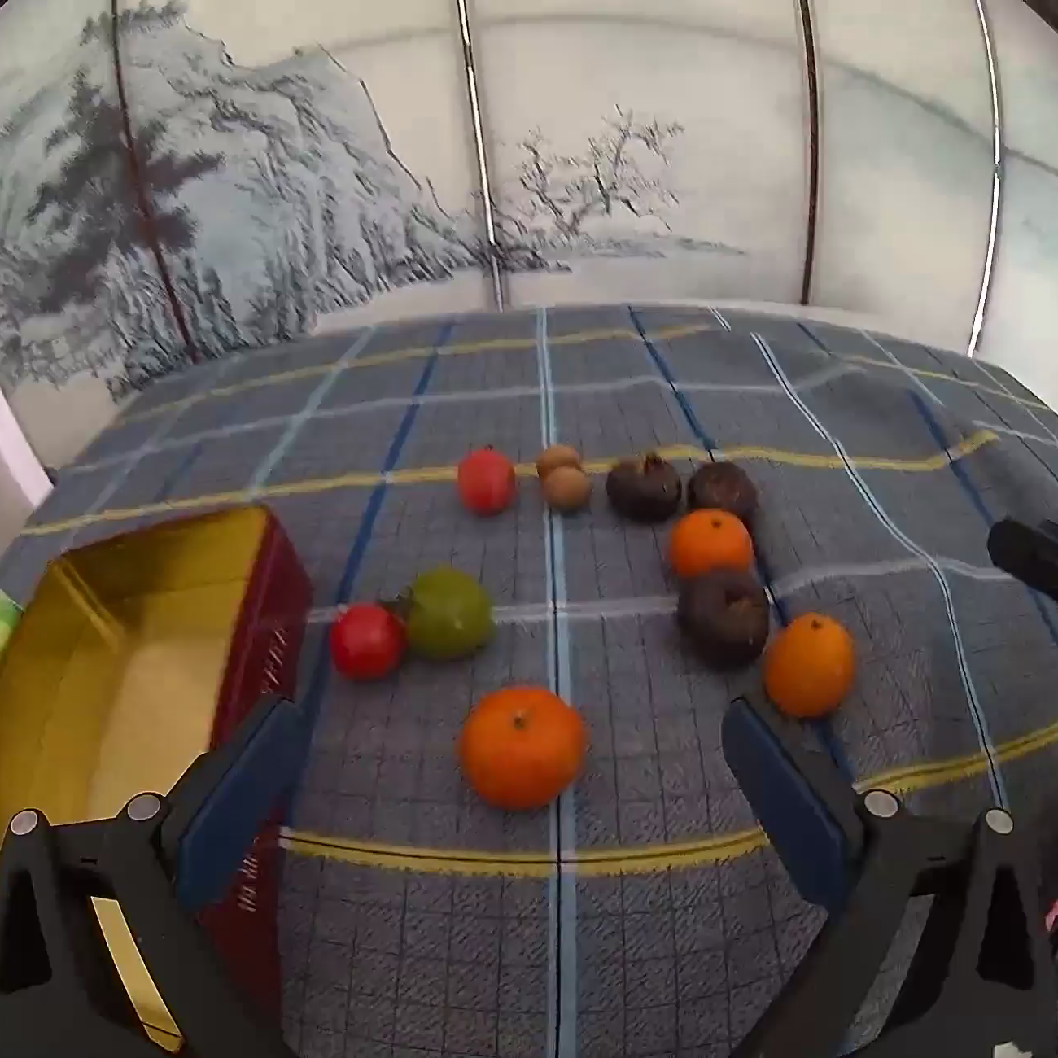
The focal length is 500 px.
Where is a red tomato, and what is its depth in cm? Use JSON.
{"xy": [369, 640], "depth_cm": 21.0}
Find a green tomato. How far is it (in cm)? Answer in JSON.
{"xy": [450, 611], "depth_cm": 21.3}
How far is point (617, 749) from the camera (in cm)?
18.1
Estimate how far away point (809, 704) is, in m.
0.165
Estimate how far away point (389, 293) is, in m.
0.629
